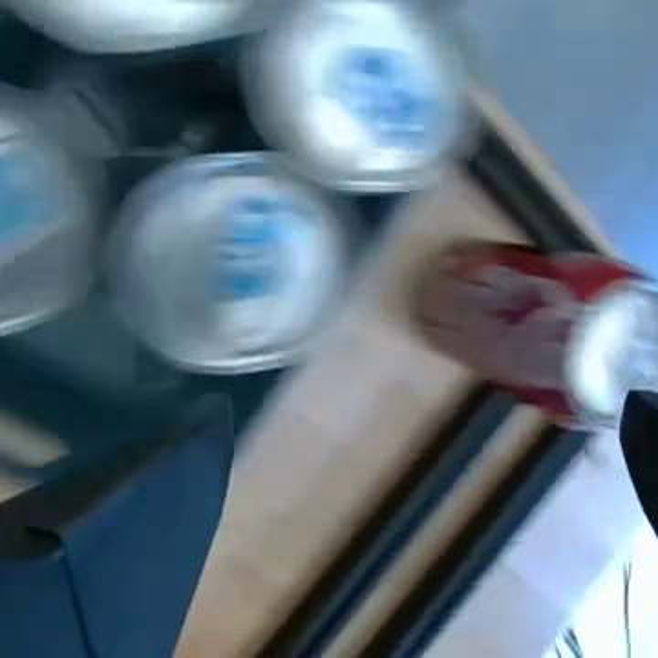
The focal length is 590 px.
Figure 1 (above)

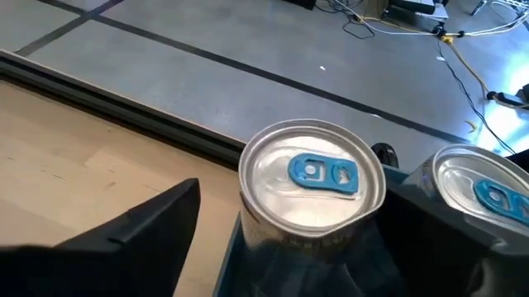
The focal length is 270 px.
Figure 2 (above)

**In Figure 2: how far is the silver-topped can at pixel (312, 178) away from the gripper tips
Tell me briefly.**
About 1.8cm straight-line.

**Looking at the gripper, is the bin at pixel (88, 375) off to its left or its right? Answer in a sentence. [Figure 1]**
I'd say left.

